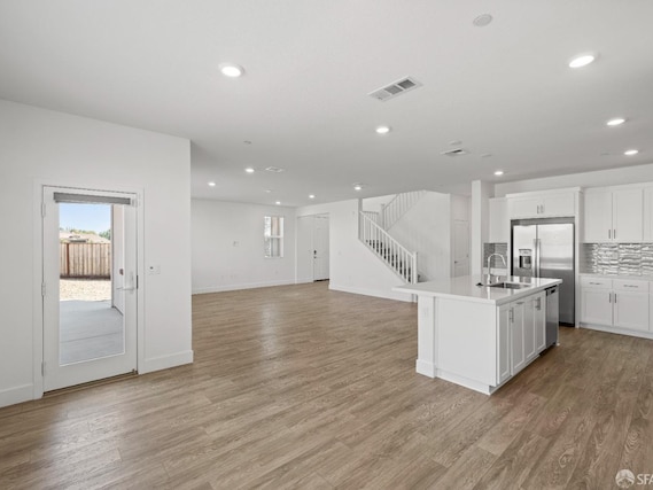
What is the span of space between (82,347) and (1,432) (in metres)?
0.94

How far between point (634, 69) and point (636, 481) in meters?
2.81

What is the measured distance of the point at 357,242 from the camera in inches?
375

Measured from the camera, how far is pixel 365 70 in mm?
2470

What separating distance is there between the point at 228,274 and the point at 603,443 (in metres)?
9.23

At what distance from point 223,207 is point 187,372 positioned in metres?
7.01

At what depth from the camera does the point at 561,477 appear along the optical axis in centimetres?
206

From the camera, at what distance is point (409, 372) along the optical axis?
3726 millimetres

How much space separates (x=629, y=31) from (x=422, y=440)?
300cm

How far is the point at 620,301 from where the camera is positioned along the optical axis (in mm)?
5177

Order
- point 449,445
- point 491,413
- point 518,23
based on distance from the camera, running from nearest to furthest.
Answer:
point 518,23, point 449,445, point 491,413

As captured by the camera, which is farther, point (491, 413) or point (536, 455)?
point (491, 413)

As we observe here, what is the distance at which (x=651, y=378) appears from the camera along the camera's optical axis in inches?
139

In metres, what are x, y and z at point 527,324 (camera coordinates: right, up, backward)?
(2.24, -0.88, -3.72)

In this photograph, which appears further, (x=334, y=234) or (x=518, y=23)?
(x=334, y=234)

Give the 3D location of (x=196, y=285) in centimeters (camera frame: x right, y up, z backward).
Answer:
(-371, -115, -952)

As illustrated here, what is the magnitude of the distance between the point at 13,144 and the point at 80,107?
660mm

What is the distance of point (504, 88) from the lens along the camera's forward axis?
9.13ft

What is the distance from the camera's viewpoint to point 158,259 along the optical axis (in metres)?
3.81

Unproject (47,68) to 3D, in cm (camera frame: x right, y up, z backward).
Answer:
(-204, 129, -243)

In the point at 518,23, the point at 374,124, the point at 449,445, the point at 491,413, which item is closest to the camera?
the point at 518,23

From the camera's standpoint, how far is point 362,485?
199 centimetres

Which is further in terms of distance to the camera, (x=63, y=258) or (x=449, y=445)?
(x=63, y=258)
